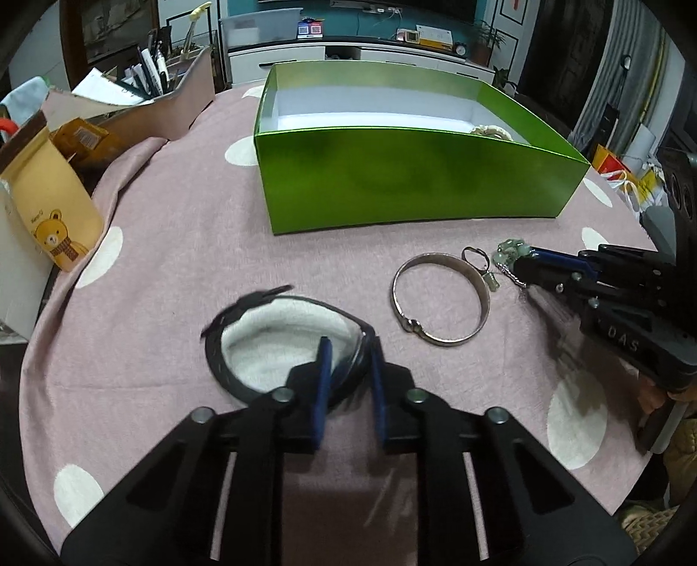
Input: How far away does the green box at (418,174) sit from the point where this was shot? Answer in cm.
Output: 14.9
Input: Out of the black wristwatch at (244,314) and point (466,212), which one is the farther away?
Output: point (466,212)
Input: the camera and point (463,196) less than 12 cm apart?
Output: Nope
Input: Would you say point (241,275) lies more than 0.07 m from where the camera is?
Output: Yep
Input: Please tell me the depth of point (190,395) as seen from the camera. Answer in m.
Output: 0.109
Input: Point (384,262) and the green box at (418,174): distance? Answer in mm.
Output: 58
